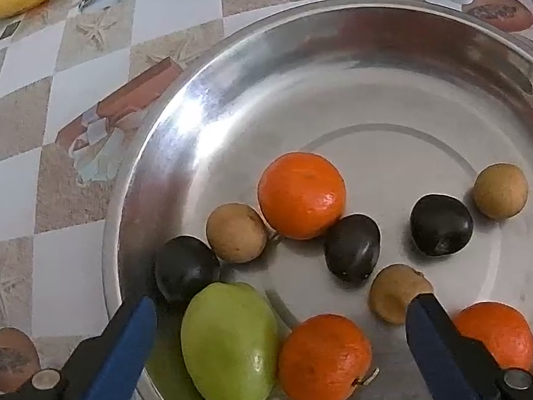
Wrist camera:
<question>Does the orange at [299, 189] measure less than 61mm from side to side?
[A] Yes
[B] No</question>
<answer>[A]</answer>
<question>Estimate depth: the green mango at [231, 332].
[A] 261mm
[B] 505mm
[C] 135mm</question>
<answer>[C]</answer>
